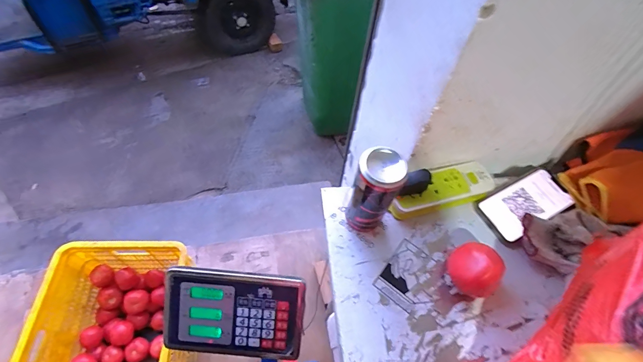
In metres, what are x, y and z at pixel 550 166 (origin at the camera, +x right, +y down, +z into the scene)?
(0.380, -0.025, 0.556)

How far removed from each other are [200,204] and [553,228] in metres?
1.389

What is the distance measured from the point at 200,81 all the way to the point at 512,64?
91.60 inches

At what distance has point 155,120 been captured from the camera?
2.166 meters

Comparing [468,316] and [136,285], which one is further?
[136,285]

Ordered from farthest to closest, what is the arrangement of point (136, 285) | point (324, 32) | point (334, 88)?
1. point (334, 88)
2. point (324, 32)
3. point (136, 285)

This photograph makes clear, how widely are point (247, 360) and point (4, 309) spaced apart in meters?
0.836

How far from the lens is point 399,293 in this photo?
434 millimetres

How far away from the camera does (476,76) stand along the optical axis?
0.362 metres

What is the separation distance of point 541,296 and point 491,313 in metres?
0.077

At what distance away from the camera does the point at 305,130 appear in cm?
191.8

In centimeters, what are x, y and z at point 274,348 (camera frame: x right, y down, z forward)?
(-7.8, 27.8, 55.9)

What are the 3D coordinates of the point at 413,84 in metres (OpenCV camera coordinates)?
(0.119, -0.124, 0.435)

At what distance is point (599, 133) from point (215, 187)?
5.284 feet

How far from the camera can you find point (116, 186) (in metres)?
1.829

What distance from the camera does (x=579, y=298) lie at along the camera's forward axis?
1.088ft

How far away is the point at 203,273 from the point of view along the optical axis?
1.813 feet

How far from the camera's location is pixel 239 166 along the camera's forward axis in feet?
6.057

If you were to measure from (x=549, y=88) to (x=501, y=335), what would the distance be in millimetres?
309

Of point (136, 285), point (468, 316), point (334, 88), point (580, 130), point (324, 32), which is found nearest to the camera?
point (468, 316)

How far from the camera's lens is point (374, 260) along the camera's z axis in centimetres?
45.1

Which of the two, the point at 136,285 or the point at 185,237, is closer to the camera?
the point at 136,285
